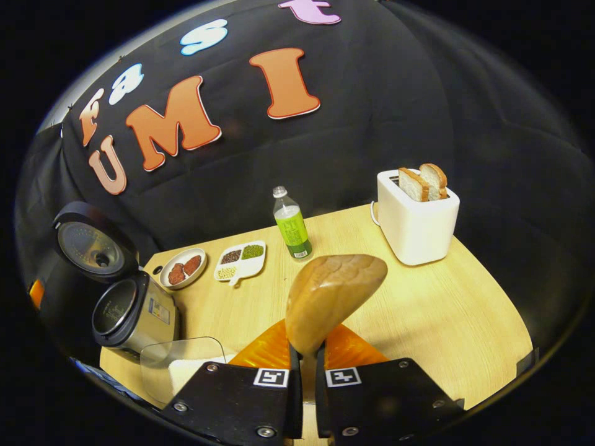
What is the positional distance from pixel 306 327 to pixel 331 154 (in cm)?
58.3

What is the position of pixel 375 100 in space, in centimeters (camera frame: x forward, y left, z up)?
(45.8, -23.1, 42.8)

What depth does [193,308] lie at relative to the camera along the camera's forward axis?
422 millimetres

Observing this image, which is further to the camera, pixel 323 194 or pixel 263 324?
pixel 323 194

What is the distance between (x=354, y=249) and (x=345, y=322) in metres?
0.21

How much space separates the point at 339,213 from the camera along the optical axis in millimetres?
640

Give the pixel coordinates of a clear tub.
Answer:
(179, 368)

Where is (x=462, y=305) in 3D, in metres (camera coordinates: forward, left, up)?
(0.234, -0.299, -0.168)

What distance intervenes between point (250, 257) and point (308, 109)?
20.31 inches

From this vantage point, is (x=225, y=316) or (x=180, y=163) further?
(x=180, y=163)

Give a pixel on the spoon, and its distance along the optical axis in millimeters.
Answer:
[331, 297], 75 millimeters

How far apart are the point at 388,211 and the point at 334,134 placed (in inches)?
12.44

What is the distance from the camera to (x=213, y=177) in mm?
612

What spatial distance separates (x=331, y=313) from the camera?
0.08 metres

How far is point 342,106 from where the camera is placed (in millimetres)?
482

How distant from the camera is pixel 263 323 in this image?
34.5 centimetres

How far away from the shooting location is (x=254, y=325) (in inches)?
13.58

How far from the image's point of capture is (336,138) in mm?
542

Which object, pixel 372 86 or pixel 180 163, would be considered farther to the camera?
pixel 180 163
